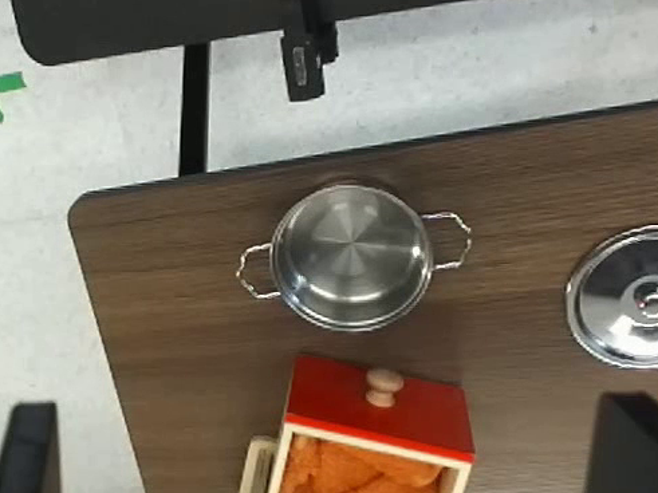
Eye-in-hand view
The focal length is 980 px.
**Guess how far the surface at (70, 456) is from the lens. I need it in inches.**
70.0 in

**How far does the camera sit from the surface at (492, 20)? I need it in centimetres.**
140.0 cm

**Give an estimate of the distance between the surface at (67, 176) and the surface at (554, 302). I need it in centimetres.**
105.2 cm

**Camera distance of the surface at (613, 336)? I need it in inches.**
26.9 in

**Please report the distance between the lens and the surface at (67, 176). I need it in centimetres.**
155.7 cm

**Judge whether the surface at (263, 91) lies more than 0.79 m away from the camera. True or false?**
true

